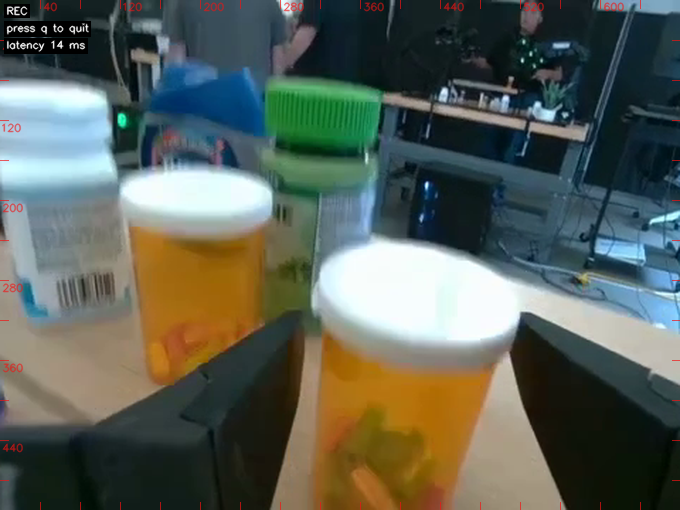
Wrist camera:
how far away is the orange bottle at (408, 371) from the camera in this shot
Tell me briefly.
Maybe 3.4 in.

